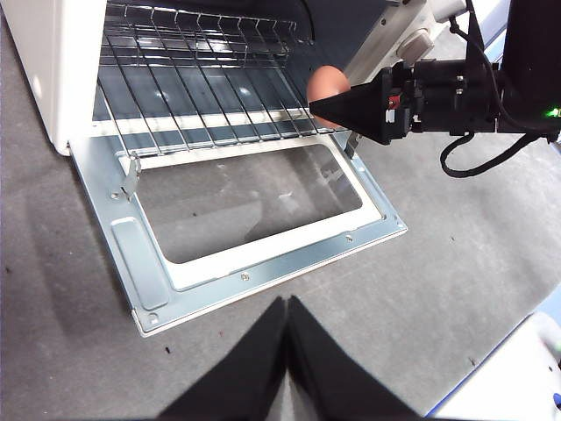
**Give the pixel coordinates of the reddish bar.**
No reddish bar in view, so I can't say.

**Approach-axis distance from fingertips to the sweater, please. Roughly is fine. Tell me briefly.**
This photo doesn't show any sweater.

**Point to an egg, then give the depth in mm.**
(329, 85), 388 mm

